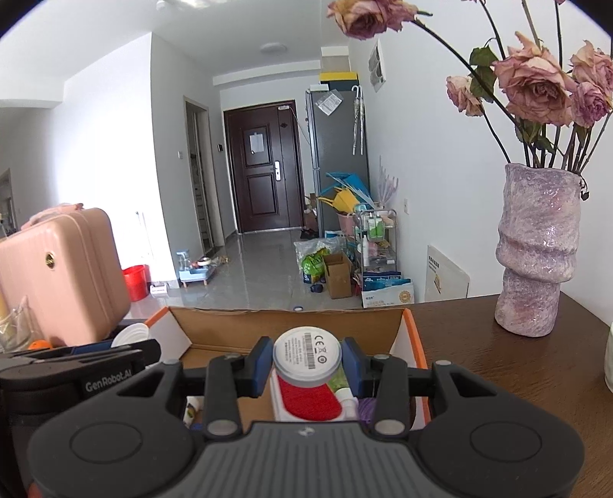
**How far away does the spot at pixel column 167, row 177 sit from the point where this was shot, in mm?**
About 2474 millimetres.

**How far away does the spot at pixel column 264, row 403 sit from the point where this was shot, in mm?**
About 287 millimetres.

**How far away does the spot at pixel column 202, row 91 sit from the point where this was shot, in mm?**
About 3184 millimetres.

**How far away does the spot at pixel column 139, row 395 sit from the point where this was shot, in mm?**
About 71 millimetres.

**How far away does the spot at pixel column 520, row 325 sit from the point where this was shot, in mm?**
About 322 millimetres.

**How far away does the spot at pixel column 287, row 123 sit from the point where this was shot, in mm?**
About 3997 millimetres.

